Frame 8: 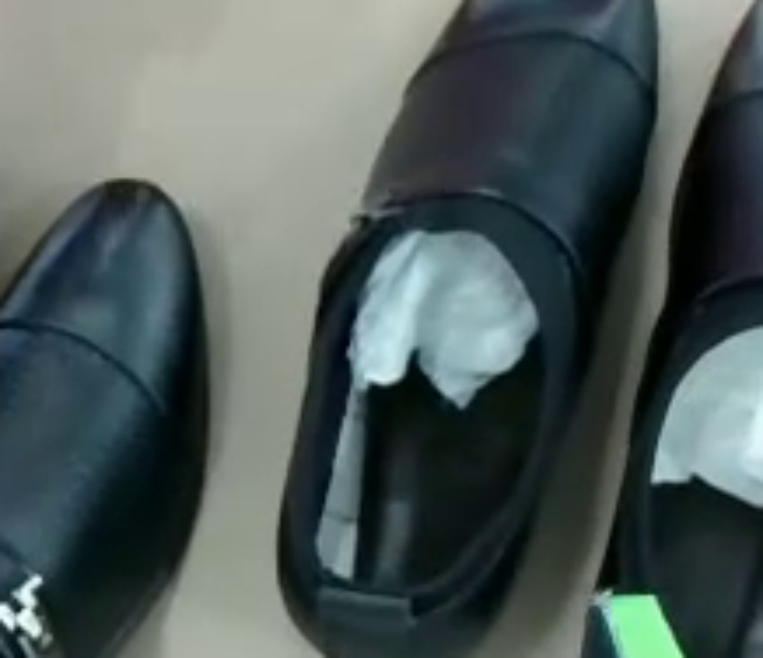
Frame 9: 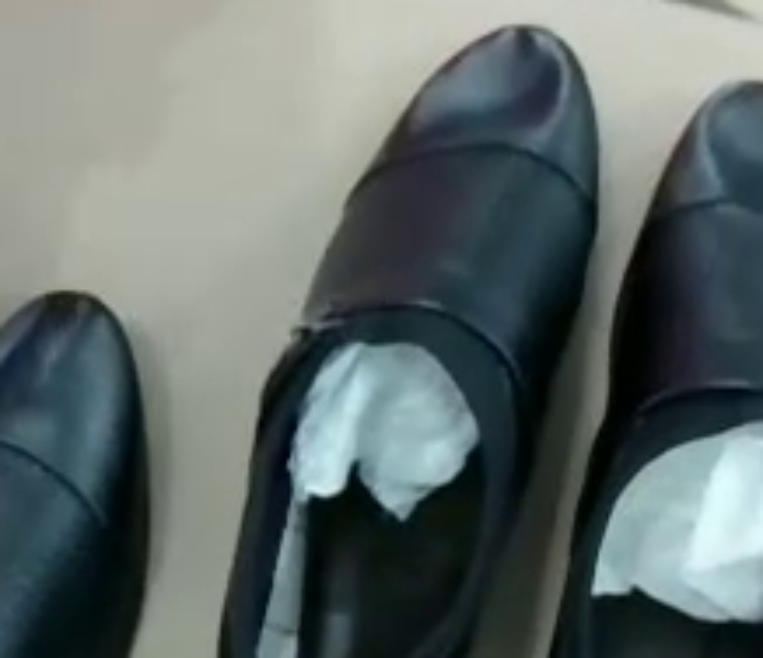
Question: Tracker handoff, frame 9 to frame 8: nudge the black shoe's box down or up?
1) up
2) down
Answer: 1) up

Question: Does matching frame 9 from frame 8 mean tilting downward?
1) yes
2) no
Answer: 2) no

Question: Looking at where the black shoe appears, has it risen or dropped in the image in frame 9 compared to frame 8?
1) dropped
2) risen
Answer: 1) dropped

